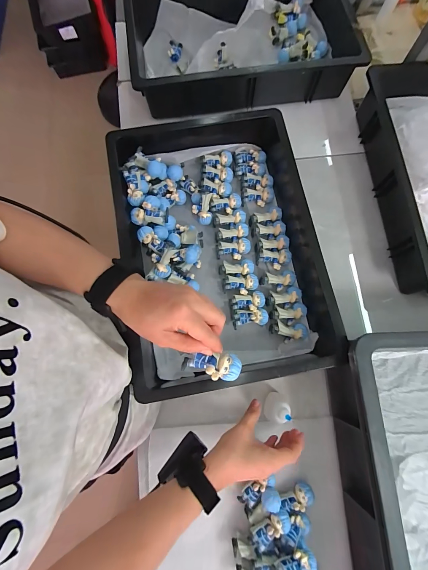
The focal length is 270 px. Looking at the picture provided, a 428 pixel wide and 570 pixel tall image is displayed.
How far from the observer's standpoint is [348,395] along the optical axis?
0.418 meters

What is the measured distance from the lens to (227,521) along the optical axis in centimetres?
41.3

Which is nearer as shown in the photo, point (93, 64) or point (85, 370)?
point (85, 370)

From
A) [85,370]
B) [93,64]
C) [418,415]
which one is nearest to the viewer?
[85,370]

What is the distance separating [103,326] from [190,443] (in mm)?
201

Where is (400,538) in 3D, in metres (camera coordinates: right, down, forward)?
(0.213, 0.290, 0.307)

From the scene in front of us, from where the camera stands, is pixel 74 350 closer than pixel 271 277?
Yes

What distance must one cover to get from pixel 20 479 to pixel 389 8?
42.96 inches

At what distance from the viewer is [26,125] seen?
1742 mm

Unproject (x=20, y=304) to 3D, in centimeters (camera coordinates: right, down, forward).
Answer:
(-15.8, 1.7, 22.6)

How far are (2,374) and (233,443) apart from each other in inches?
10.48

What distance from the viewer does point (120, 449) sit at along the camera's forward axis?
15.11 inches

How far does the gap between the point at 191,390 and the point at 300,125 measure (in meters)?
0.574

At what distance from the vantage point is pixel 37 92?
1667mm

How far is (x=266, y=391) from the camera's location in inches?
18.13

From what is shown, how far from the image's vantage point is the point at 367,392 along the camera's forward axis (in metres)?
0.354

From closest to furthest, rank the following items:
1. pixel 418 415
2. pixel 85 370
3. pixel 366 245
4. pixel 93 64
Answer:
1. pixel 85 370
2. pixel 418 415
3. pixel 366 245
4. pixel 93 64

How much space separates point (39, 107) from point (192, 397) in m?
2.049

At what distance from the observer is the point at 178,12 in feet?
2.063

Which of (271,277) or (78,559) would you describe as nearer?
(78,559)

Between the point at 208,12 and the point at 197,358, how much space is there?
2.577 feet

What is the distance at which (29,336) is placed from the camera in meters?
0.225

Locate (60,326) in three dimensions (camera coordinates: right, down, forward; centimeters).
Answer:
(-14.3, 3.9, 25.6)
